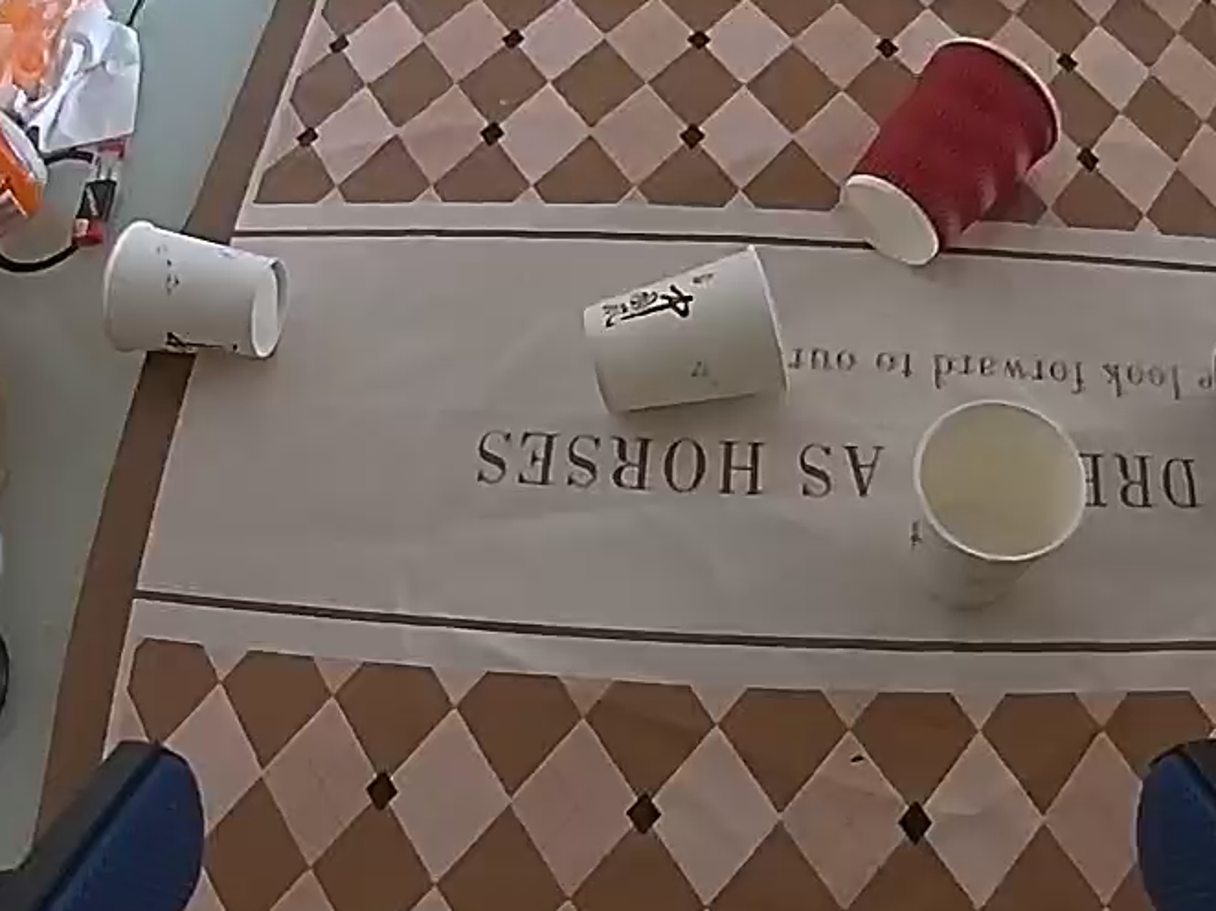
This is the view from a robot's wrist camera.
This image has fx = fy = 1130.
[request] Could you tell me whether the white printed cup @ <1002, 485> would fit into a gap 20cm wide? Answer in JSON.
[reply] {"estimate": true}
[request] Could you tell me whether the white paper cup @ <695, 337> would fit into a gap 3cm wide? Answer in JSON.
[reply] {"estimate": false}
[request] how long is the thing, the white paper cup @ <695, 337>
[cm] Answer in JSON.
[reply] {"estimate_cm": 9.2}
[request] what is distance of the white paper cup @ <695, 337> to the camera
[cm] Answer in JSON.
[reply] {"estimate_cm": 53.5}
[request] How far does the camera sit from the white printed cup @ <1002, 485>? [cm] Answer in JSON.
[reply] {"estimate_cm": 47.7}
